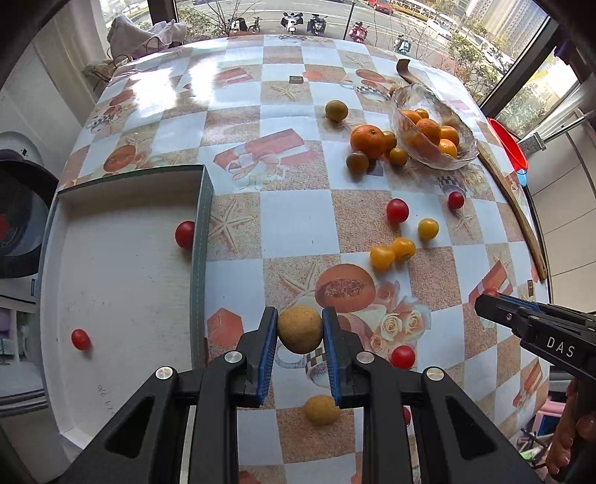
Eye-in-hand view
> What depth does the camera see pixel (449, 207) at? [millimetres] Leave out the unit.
226
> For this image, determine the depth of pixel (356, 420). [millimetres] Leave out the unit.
159
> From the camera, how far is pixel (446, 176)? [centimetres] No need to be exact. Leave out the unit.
24
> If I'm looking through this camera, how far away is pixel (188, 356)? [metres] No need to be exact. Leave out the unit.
0.16
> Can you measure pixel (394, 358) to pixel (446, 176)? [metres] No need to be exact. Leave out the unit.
0.23
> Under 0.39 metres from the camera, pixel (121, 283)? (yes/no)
yes
